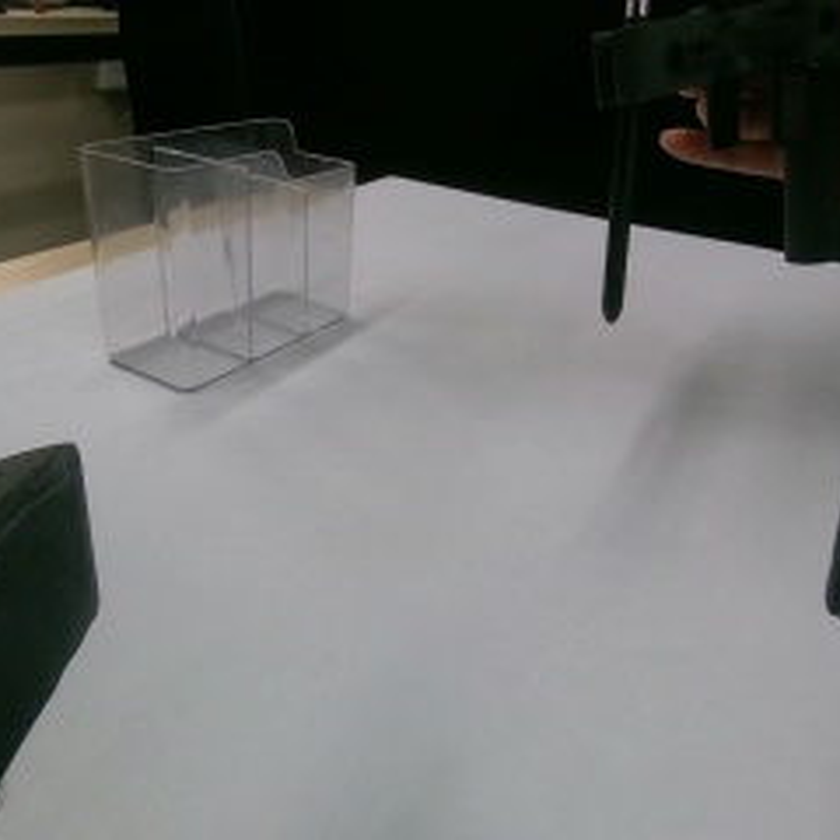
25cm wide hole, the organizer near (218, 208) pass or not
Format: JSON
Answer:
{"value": true}
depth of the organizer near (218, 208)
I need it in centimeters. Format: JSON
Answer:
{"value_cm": 32.1}
